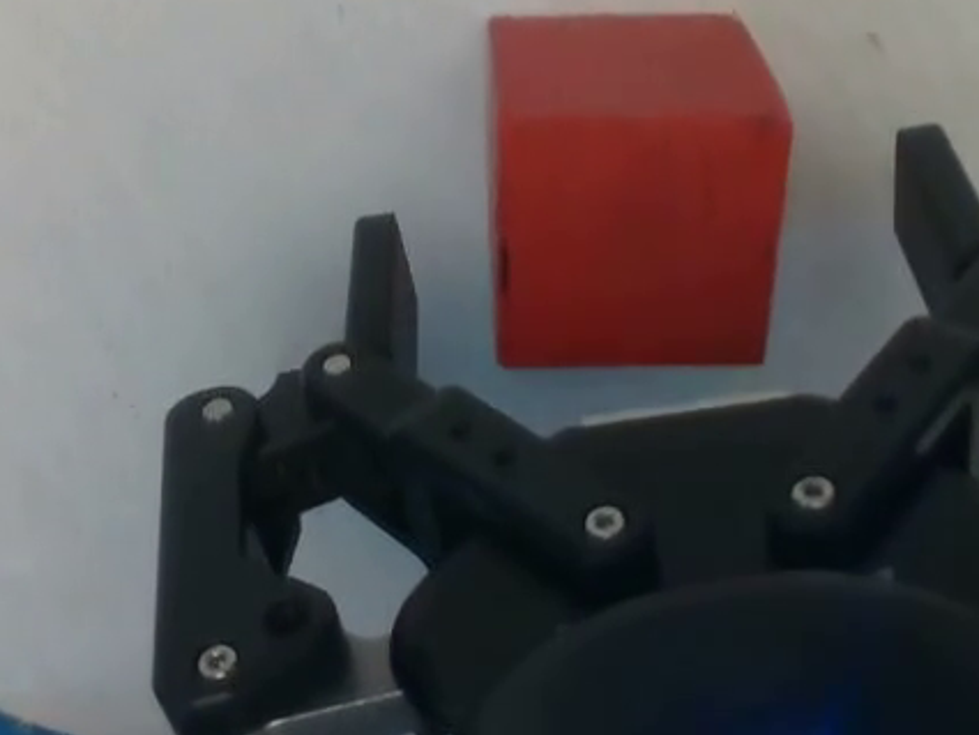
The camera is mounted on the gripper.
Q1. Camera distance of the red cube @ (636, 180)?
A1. 23.5 cm

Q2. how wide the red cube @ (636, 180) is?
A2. 5.0 cm

